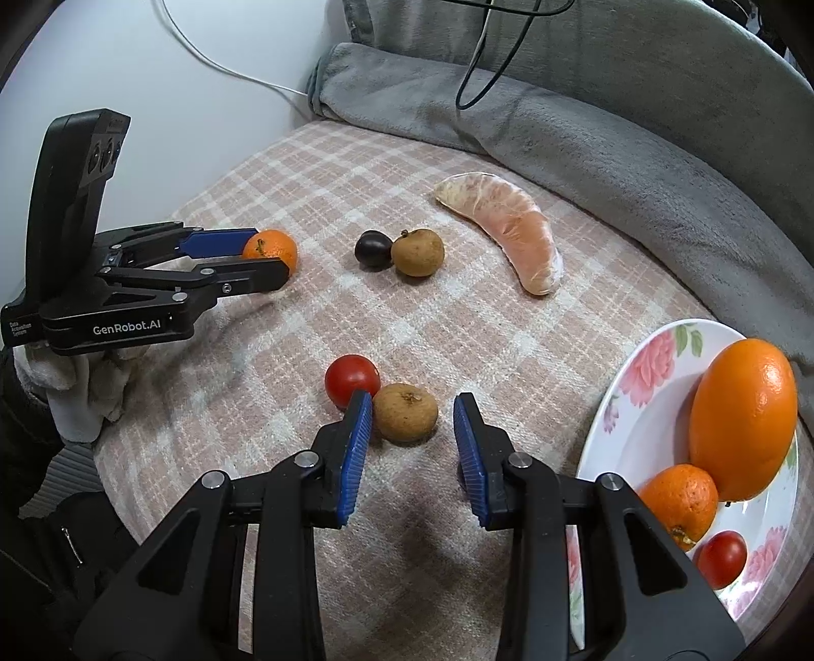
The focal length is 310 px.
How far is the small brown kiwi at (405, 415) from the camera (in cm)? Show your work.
Actual span ≈ 2.5 cm
Opposite edges: (405, 383), (405, 443)
Span in the image = 443 − 383 = 60 px
Depth = focal length × actual span / span in the image = 310 × 2.5 / 60 = 12.9 cm
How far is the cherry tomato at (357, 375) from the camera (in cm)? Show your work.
Actual span ≈ 2.5 cm
Opposite edges: (326, 390), (375, 367)
Span in the image = √((375 − 326)² + (390 − 367)²) = 54 px
Depth = focal length × actual span / span in the image = 310 × 2.5 / 54 = 14.4 cm
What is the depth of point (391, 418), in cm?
12.1
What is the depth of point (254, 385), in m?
0.152
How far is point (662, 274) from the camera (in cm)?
16.5
